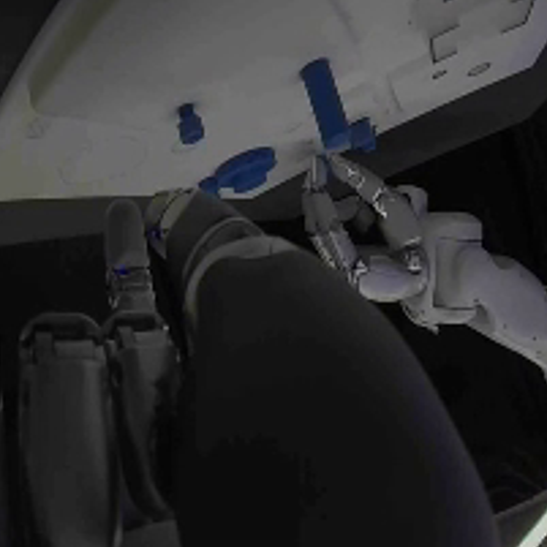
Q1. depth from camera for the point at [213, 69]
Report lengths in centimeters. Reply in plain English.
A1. The estimated depth of the point at [213, 69] from the camera is 15.0 cm.

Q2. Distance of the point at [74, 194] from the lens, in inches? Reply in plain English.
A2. In this image, the depth of the point at [74, 194] is roughly 9.5 in.

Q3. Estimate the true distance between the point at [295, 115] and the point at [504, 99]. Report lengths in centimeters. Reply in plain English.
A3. Between the point at [295, 115] and the point at [504, 99], the distance is 38.1 cm.

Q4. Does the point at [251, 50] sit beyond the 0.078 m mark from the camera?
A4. yes

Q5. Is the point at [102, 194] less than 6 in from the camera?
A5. no

